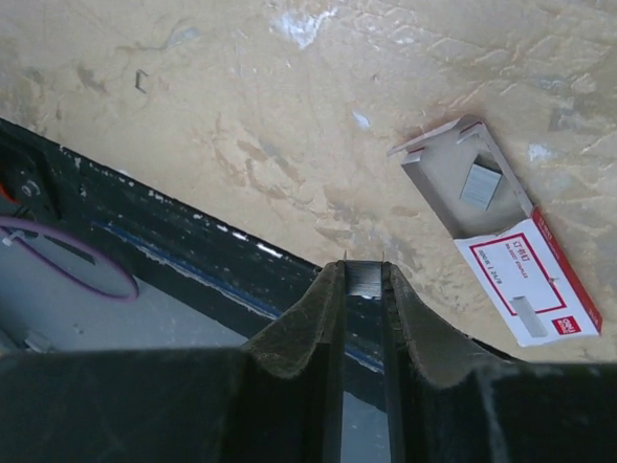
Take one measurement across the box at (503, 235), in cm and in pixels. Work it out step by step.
Real size ~ 4.1 cm
Endpoints: (466, 260), (541, 211)
Size in the image = sqrt((541 - 466)**2 + (260 - 211)**2) = 90 px
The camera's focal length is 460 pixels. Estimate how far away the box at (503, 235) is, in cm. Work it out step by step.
Depth = focal length * real size / size in the image = 460 * 4.1 / 90 = 21.0 cm
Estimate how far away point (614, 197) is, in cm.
17.3
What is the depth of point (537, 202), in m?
0.19
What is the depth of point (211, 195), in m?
0.29
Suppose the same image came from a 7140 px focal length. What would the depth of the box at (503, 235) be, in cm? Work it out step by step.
Depth = focal length * real size / size in the image = 7140 * 4.1 / 90 = 325.3 cm
